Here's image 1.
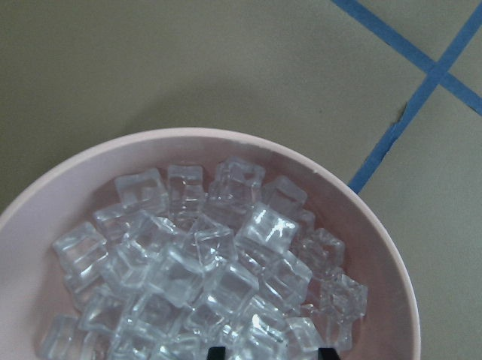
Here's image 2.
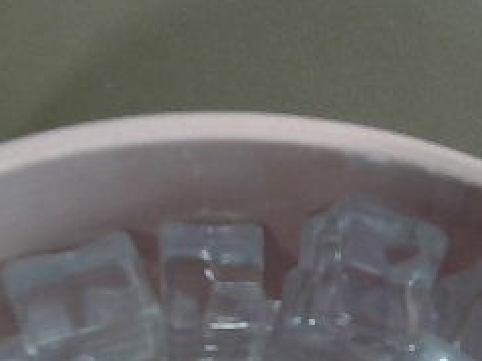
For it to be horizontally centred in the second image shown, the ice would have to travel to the right.
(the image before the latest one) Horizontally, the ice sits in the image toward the left.
